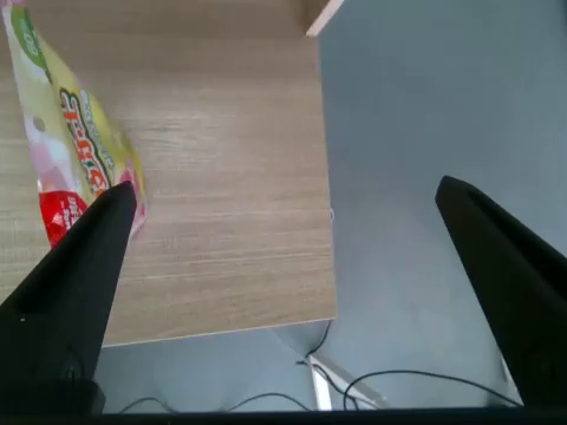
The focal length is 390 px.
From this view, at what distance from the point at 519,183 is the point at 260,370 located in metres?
1.10

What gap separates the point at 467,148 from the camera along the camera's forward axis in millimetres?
1420

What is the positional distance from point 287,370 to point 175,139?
92.0cm

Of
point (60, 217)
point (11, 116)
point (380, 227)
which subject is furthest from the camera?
point (380, 227)

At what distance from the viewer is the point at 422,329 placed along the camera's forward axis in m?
1.26

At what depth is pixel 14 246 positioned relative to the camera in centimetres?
34.5

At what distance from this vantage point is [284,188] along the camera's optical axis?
1.440 ft

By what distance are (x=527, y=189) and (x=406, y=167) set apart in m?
0.46

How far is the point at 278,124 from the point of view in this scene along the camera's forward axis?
0.44 metres

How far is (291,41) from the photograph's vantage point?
44.8 cm

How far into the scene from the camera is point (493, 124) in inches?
56.64

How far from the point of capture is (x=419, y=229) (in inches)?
52.93

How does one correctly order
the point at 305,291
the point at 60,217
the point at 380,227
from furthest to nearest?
the point at 380,227
the point at 305,291
the point at 60,217

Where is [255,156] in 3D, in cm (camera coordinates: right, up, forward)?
(-3.2, 6.2, 42.9)

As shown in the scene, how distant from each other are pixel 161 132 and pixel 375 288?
1008 mm

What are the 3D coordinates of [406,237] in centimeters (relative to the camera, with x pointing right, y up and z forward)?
(40.8, -8.6, 132.7)

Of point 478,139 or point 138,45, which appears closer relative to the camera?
point 138,45

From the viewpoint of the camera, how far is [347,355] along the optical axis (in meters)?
1.19

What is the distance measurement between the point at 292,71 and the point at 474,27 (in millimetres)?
1276

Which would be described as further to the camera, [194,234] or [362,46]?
[362,46]

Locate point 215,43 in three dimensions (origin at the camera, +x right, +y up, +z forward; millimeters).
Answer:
(-75, 185, 415)

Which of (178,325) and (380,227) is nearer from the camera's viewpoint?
(178,325)

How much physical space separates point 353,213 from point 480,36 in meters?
0.81
